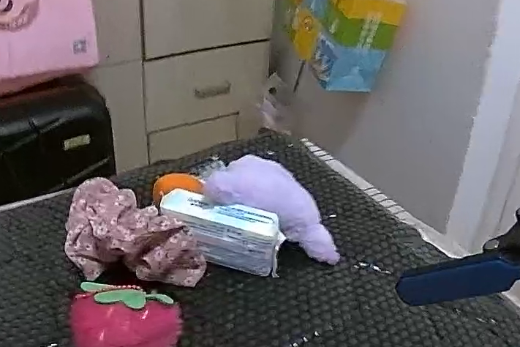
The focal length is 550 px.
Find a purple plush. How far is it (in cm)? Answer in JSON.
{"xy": [281, 203], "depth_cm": 36.9}
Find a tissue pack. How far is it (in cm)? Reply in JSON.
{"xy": [223, 241], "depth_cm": 35.9}
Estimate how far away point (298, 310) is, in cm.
35.2
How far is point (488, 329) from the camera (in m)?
0.34
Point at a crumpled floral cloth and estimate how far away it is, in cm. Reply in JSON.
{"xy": [132, 244], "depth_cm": 32.9}
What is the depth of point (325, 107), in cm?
118.5
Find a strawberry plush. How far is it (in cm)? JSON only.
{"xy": [126, 331], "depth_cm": 28.9}
